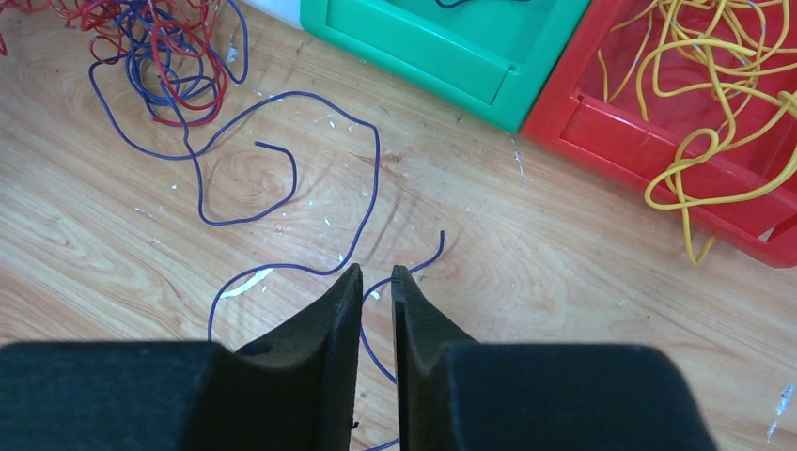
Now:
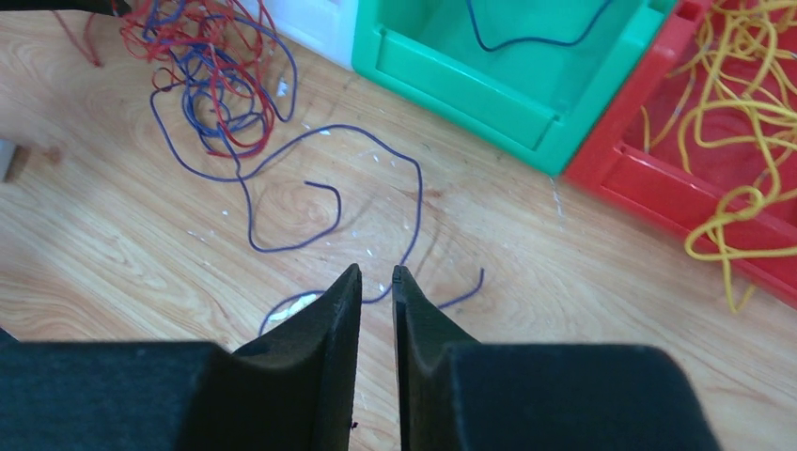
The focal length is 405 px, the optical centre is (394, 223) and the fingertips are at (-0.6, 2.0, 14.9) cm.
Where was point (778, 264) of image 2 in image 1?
[735, 210]
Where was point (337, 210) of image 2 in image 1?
[293, 180]
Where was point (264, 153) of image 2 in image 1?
[216, 123]
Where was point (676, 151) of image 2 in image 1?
[634, 101]
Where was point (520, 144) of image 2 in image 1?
[477, 98]
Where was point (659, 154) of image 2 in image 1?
[617, 104]
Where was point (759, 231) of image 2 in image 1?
[717, 178]
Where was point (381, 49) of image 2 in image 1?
[330, 3]
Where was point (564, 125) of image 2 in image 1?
[520, 74]
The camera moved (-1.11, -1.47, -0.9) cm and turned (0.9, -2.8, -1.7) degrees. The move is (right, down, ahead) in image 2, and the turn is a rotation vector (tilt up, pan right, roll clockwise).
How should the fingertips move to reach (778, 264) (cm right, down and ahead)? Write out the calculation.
In image 1: (735, 210)
Lens distortion: small
Corrected for the turn = (735, 210) rotated by (-0.9, 2.8, 1.7) degrees = (770, 227)
Shift in y = 227 - 264 = -37 px
Pixels from centre = 227 - 223 = 4 px
Depth = (focal length * move down - pixels from centre * move ahead) / shift = (405 * (-1.47) - 4 * (-0.9)) / (-37) = (-595.35 - (-3.6)) / (-37) = -591.75 / (-37) = 16.0 cm
Right of the camera = (x - centre x) * depth / focal length = (778 - 394) * 16.0 / 405 = 15.2 cm
Down from the camera = (y - centre y) * depth / focal length = (264 - 223) * 16.0 / 405 = 1.6 cm
Offset = (right, down, depth) - fingertips = (15.2, 1.6, 16.0) - (-0.6, 2.0, 14.9) = (15.8, -0.4, 1.1) cm
Would the fingertips close on that exact spot? no
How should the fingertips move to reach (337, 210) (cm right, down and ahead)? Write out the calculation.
In image 1: (293, 180)
Lens distortion: small
Corrected for the turn = (293, 180) rotated by (-0.9, 2.8, 1.7) degrees = (315, 184)
Shift in y = 184 - 210 = -26 px
Pixels from centre = 184 - 223 = -39 px
Depth = (focal length * move down - pixels from centre * move ahead) / shift = (405 * (-1.47) - (-39) * (-0.9)) / (-26) = (-595.35 - 35.1) / (-26) = -630.45 / (-26) = 24.2 cm
Right of the camera = (x - centre x) * depth / focal length = (337 - 394) * 24.2 / 405 = -3.4 cm
Down from the camera = (y - centre y) * depth / focal length = (210 - 223) * 24.2 / 405 = -0.8 cm
Offset = (right, down, depth) - fingertips = (-3.4, -0.8, 24.2) - (-0.6, 2.0, 14.9) = (-2.8, -2.8, 9.3) cm
Would the fingertips close on that exact spot? no
